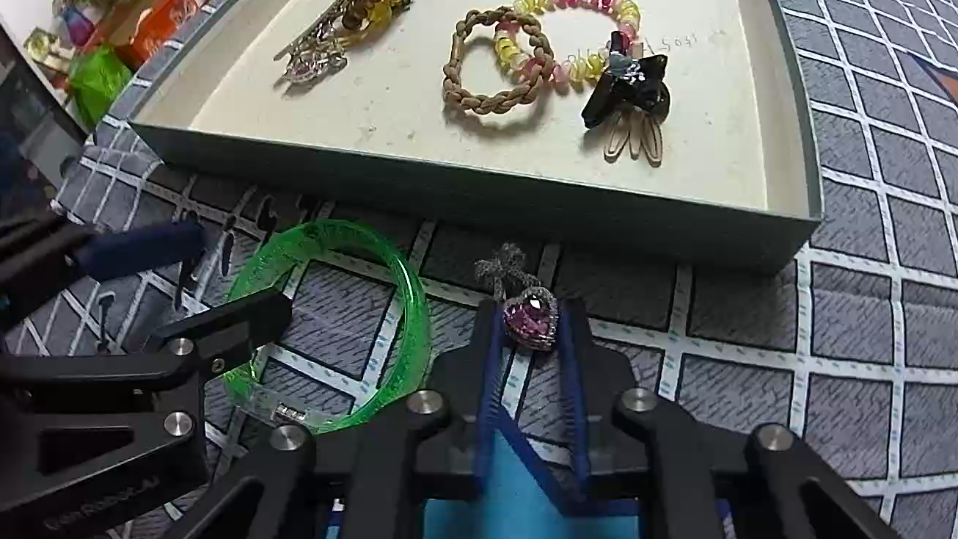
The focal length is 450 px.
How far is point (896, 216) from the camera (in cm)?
13.7
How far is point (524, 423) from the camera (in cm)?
11.5
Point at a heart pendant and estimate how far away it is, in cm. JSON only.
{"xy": [532, 312], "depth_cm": 12.6}
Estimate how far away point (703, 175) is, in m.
0.152
